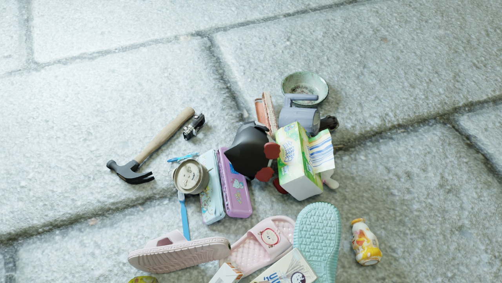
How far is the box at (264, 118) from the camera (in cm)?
112.5
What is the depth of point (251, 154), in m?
0.932
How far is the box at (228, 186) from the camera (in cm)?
98.3
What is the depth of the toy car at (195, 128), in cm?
110.3
